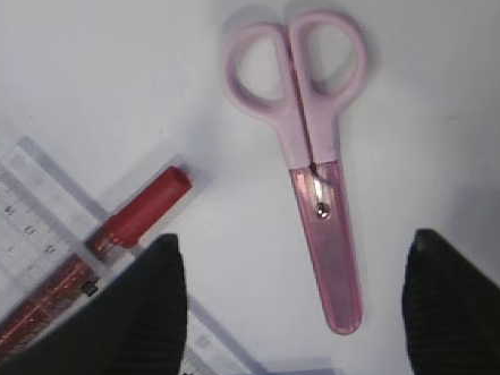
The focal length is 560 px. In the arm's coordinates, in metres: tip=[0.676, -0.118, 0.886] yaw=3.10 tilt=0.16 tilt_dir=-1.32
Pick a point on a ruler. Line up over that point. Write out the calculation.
Ruler: pixel (11, 220)
Where the gripper would land: (298, 137)
Offset right in the image: about -0.102 m
Offset up in the image: about -0.028 m
Image right, in the arm's axes = (cos(yaw), sin(yaw)) = (cos(3.10), sin(3.10)) = (-0.999, 0.042)
Image up, in the arm's axes = (-sin(yaw), cos(yaw)) = (-0.042, -0.999)
Move = offset right * image right + offset up * image up = -0.102 * (-0.999, 0.042) + (-0.028) * (-0.042, -0.999) = (0.103, 0.024) m
Target = tip + move = (0.676, -0.118) + (0.103, 0.024) = (0.779, -0.094) m
Distance to move = sqrt(0.103^2 + 0.024^2) = 0.106 m
Lined up before the move (within 0.02 m)? 0.106 >= 0.02, so no
